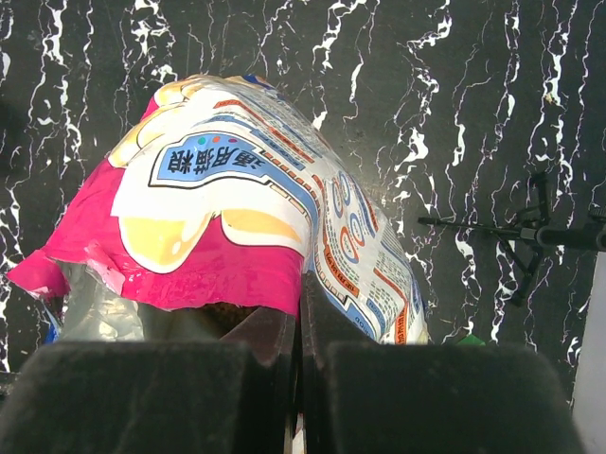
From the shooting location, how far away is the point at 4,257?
43.6 cm

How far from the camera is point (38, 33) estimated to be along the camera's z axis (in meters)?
0.428

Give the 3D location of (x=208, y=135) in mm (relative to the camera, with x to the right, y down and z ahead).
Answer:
(-46, -46, 180)

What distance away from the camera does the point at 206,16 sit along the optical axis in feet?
1.433

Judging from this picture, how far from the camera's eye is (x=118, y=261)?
15.9cm

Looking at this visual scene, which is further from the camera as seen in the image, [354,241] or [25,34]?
[25,34]

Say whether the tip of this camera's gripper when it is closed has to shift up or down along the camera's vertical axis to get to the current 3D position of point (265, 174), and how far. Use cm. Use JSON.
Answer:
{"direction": "up", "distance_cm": 4.3}

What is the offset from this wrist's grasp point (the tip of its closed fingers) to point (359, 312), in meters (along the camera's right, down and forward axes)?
(0.029, 0.021, 0.036)

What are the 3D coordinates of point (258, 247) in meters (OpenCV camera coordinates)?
(-0.016, 0.006, 0.134)

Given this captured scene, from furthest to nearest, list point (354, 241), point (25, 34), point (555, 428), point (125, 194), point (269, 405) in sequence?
point (25, 34) → point (354, 241) → point (125, 194) → point (269, 405) → point (555, 428)

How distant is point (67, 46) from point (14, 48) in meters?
0.059

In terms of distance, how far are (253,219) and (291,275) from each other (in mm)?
29

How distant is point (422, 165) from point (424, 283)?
5.75 inches

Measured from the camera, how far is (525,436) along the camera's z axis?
0.029m

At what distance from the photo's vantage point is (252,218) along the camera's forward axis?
14.2 cm

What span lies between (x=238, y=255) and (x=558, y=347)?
20.24 inches

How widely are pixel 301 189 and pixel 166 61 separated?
365 millimetres

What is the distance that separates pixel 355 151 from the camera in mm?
453

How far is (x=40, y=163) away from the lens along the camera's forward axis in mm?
434

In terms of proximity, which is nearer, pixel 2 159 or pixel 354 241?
pixel 354 241

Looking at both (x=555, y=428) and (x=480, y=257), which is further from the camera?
(x=480, y=257)

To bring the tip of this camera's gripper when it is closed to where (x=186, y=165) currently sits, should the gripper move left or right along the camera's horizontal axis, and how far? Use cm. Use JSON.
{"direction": "left", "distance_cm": 5.2}

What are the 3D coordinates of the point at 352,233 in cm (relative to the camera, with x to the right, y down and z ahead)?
(2.9, 0.1, 21.9)

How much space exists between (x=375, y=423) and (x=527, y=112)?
1.770 ft

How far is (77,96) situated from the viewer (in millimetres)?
433

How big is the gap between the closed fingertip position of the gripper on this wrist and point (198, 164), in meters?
0.069

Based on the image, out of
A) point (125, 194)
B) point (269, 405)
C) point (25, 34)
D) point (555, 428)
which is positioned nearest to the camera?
point (555, 428)
